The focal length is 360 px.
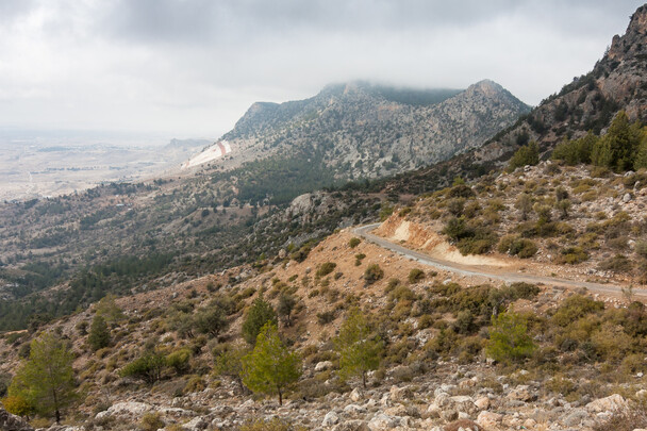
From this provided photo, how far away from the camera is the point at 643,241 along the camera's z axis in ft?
71.8

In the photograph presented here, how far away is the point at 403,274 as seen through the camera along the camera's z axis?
3256 centimetres

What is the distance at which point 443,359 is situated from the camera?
20.4 m

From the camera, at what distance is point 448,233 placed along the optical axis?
34.7m

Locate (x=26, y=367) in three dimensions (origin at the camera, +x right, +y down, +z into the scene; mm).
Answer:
(-17815, 9353, 22812)

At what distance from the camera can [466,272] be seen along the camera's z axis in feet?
93.7

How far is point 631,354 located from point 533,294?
7609 mm

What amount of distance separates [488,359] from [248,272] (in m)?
47.6

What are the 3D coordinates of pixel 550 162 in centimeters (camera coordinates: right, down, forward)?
(2970, -673, 4517)

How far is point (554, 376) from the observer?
45.9 ft

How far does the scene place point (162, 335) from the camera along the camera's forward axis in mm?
43553

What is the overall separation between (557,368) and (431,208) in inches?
1081

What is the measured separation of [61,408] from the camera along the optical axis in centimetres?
2520

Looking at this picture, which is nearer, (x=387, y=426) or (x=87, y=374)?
(x=387, y=426)

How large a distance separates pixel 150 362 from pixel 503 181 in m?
42.9

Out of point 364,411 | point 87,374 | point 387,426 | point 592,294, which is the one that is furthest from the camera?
point 87,374

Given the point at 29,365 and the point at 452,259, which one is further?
the point at 452,259

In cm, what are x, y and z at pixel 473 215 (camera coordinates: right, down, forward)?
(1581, 16, 3666)

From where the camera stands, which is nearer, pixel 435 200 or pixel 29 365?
pixel 29 365

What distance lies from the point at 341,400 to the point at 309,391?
3.44 metres

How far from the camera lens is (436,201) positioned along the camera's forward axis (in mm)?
43069

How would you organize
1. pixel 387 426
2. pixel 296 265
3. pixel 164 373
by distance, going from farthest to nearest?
pixel 296 265 > pixel 164 373 > pixel 387 426

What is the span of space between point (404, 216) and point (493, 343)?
2696cm
